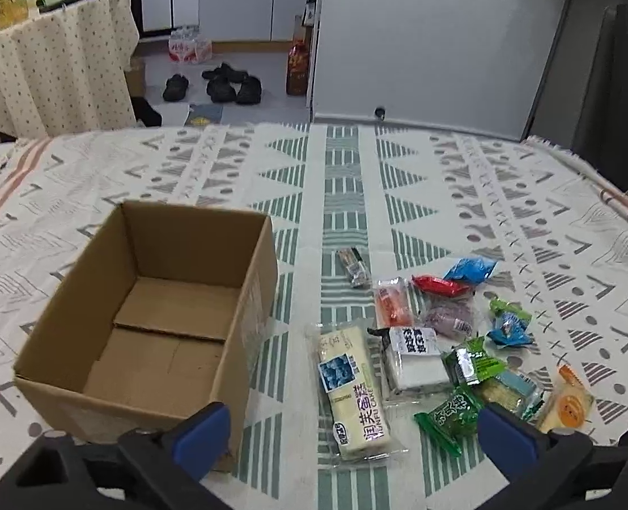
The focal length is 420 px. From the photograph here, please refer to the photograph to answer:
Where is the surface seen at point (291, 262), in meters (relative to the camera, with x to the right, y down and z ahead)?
(-0.024, 0.008, 0.458)

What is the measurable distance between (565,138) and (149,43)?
9.492ft

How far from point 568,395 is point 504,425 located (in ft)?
0.862

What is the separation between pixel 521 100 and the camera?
155.1 centimetres

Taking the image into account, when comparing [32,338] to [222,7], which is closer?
[32,338]

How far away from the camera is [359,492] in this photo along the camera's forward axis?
0.899ft

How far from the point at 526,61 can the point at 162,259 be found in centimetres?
163.5

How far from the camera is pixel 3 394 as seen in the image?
30.9 centimetres

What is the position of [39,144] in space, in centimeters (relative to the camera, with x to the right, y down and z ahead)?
(-53.9, -23.2, 68.2)

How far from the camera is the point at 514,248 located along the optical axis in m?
0.491

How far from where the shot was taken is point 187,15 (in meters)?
2.751

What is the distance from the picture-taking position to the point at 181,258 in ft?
1.303

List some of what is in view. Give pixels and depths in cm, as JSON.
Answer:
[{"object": "patterned bedspread", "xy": [529, 200], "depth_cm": 57.0}, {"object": "green packet", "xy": [447, 419], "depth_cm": 29.2}, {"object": "long cake pack", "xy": [353, 387], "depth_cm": 31.4}, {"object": "box", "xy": [149, 319], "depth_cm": 37.7}]

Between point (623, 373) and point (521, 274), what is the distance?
0.171m

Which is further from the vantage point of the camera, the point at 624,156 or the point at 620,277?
the point at 624,156

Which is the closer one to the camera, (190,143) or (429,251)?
(429,251)

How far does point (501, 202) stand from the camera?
566mm

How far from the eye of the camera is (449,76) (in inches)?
60.01
